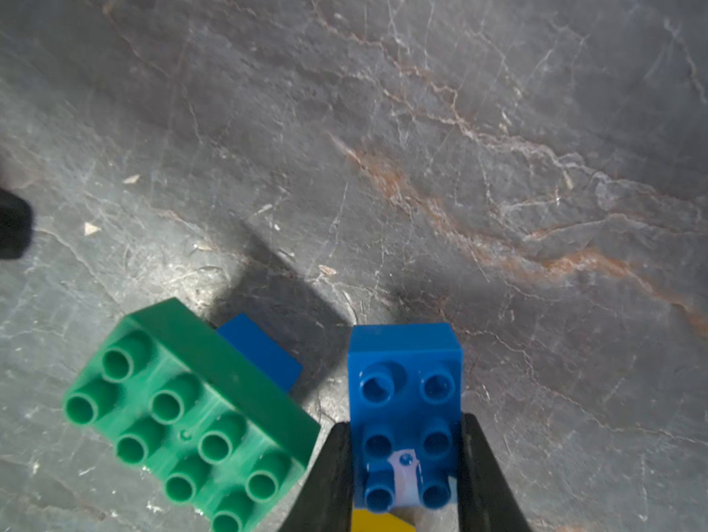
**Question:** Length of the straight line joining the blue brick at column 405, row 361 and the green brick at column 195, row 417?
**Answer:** The Euclidean distance from the blue brick at column 405, row 361 to the green brick at column 195, row 417 measures 6.0 centimetres.

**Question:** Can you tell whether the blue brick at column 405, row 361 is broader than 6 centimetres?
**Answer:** No

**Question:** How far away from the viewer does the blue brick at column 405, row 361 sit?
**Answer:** Along the camera's viewing axis, the blue brick at column 405, row 361 is 8.6 centimetres out.

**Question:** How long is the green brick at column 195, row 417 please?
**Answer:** In the real world, the longest dimension of the green brick at column 195, row 417 is about 6.1 centimetres.

